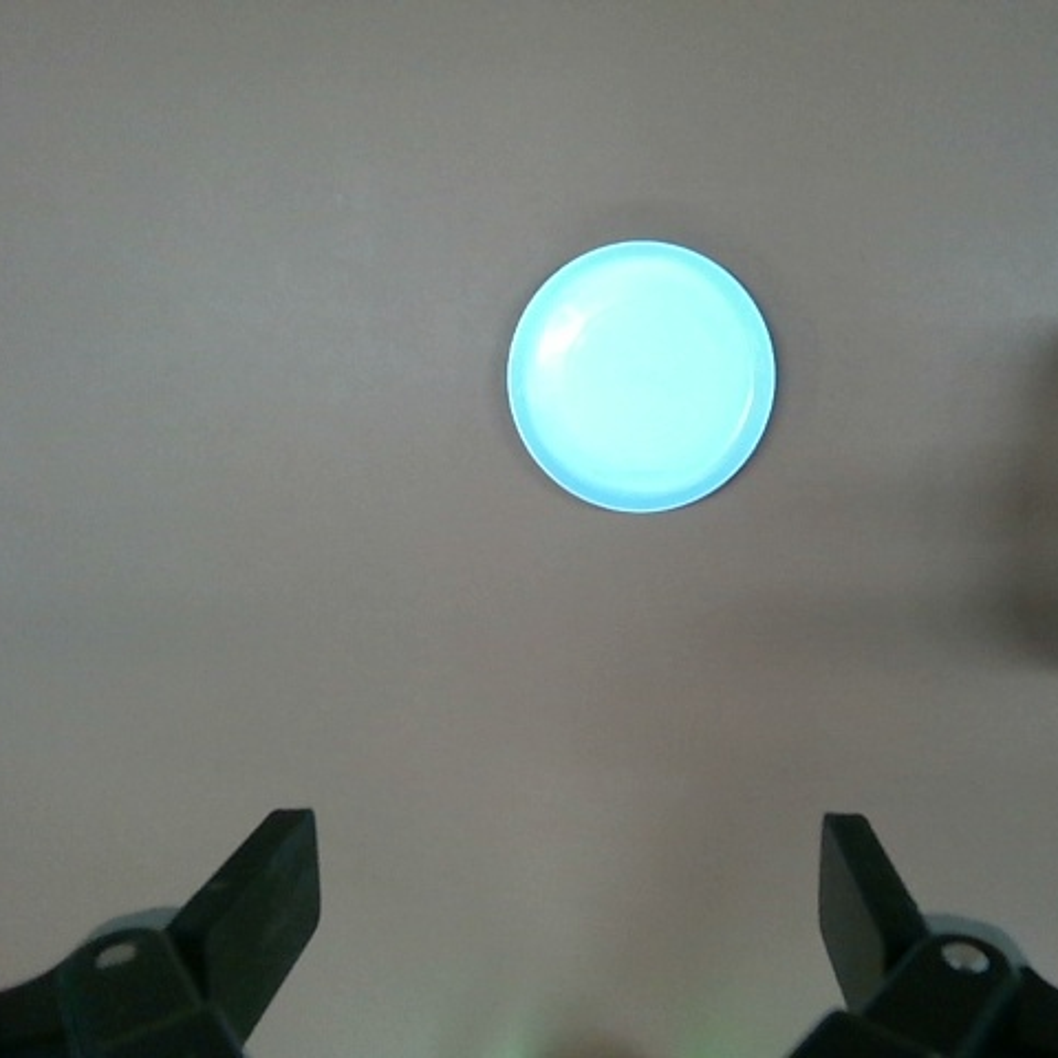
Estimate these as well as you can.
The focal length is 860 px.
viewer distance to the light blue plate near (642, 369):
0.60 m.
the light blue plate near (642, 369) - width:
0.18 m.
